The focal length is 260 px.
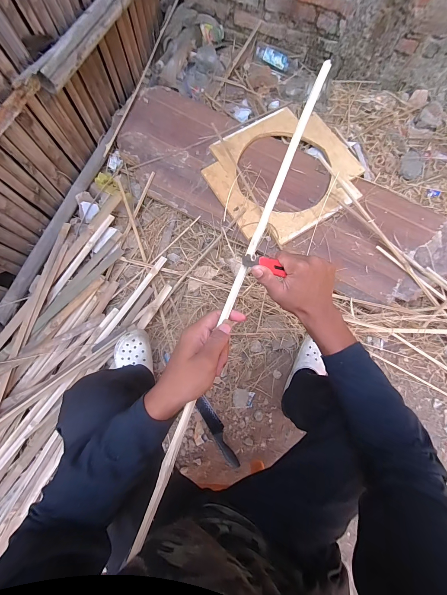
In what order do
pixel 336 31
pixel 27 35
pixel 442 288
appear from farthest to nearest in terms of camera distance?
pixel 336 31
pixel 442 288
pixel 27 35

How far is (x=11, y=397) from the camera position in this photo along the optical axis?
2.337 feet

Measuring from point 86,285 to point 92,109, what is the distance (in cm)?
60.5

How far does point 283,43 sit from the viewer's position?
1043mm

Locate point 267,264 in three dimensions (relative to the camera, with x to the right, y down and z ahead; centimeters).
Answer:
(6.0, -4.5, 35.5)

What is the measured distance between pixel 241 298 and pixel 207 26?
1120 mm

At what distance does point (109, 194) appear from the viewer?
3.067 feet

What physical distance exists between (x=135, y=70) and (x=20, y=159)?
0.62 metres

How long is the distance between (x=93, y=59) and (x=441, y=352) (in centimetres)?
145.4

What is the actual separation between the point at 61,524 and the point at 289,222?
33.97 inches

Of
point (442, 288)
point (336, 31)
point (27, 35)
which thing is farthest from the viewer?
point (336, 31)

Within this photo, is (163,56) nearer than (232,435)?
No

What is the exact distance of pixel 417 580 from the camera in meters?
0.22

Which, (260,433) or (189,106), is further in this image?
(189,106)

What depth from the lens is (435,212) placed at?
0.90 metres

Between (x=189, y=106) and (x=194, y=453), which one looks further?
(x=189, y=106)

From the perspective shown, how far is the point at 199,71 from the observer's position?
105.5 centimetres

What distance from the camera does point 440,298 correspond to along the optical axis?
83.6 cm

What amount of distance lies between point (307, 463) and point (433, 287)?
2.375ft

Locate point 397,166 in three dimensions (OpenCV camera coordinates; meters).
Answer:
(0.636, -0.478, 0.956)

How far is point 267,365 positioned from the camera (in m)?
0.85

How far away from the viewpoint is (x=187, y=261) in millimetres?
885

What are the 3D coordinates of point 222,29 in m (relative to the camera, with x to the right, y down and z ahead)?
(-0.003, -1.096, 1.070)
